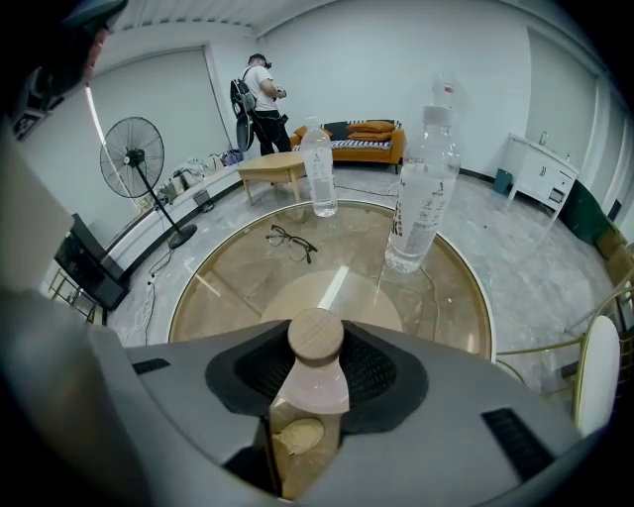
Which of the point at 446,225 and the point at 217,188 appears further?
the point at 217,188

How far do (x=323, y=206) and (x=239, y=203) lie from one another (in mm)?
1895

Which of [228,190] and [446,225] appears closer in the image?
[446,225]

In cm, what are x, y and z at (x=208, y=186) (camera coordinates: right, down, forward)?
(-172.0, -98.6, 194.8)

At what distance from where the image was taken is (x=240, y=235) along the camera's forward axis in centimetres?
43.2

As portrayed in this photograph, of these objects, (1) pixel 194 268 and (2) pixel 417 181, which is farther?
(1) pixel 194 268

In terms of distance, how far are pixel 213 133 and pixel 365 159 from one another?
2457 mm

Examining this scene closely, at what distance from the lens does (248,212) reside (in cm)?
161.2

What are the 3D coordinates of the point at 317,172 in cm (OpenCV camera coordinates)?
(-0.3, -17.7, 32.4)

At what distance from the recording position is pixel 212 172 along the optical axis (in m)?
1.955

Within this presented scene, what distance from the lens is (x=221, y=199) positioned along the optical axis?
2154 mm

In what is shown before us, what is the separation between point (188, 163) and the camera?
5.327 feet

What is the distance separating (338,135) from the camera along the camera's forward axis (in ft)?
7.070

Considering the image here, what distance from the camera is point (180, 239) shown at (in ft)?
4.721

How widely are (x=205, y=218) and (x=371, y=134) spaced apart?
2.476 m

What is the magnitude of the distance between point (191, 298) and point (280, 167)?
0.922 meters

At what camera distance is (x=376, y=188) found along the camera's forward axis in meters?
1.497

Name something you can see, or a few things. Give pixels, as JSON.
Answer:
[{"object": "container", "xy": [315, 397]}, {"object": "standing fan", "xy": [134, 159]}, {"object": "round wooden lid", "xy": [315, 336]}, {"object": "round glass-topped desk", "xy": [239, 288]}]
